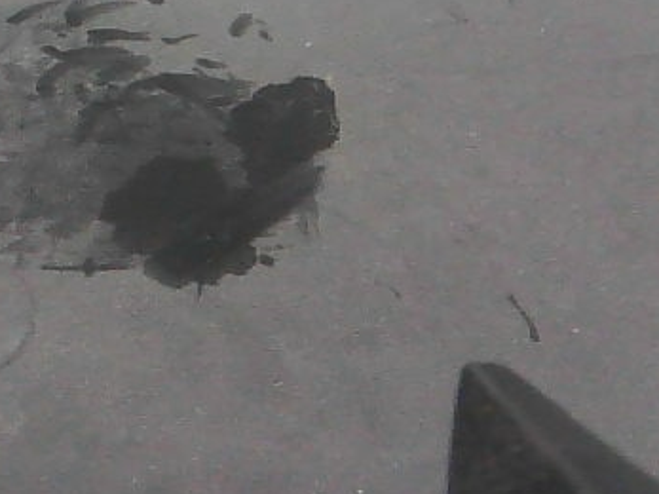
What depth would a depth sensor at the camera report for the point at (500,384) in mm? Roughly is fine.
113 mm, roughly.
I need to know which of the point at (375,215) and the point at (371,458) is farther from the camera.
It would be the point at (375,215).
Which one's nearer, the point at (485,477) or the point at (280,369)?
Looks like the point at (485,477).
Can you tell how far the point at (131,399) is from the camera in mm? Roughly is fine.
Roughly 260 mm.
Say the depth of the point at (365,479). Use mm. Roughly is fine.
254 mm, roughly.
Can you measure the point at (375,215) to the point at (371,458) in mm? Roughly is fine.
That's roughly 87 mm.
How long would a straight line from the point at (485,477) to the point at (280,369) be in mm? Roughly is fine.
Close to 164 mm.
